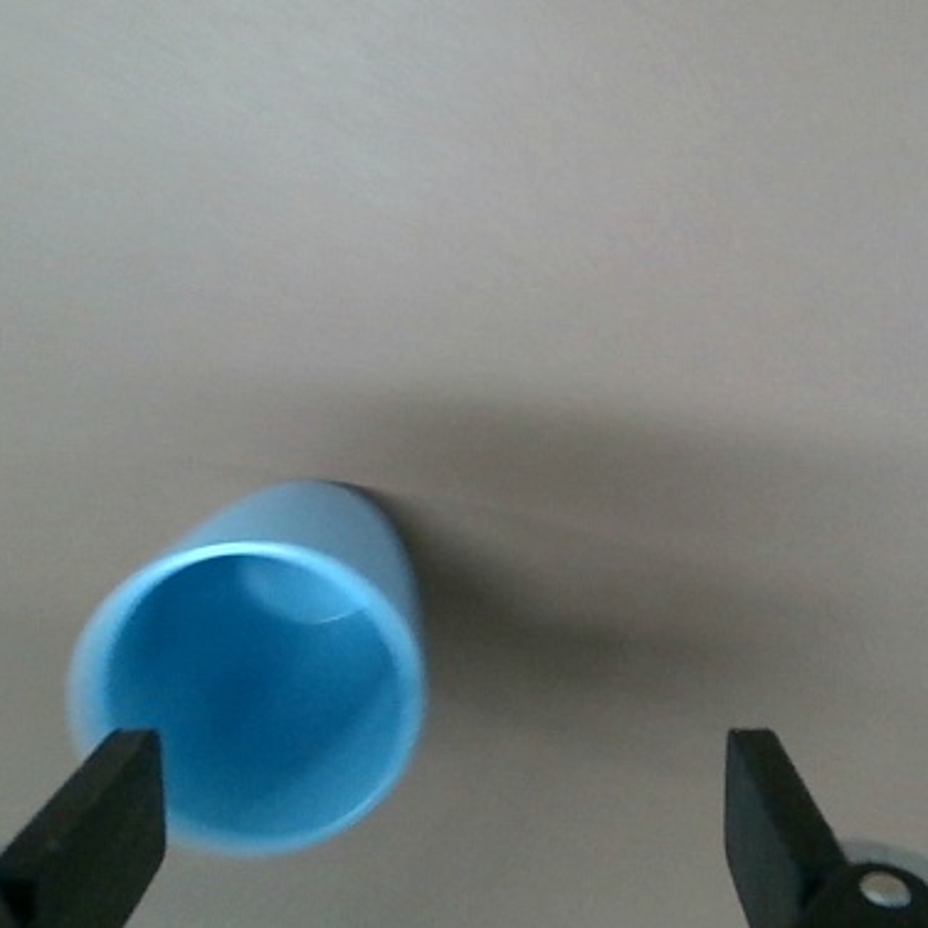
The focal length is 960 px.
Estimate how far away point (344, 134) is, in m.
0.302
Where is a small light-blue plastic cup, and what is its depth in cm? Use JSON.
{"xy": [265, 647], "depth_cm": 30.0}
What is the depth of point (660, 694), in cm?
34.2
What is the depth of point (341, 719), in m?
0.271
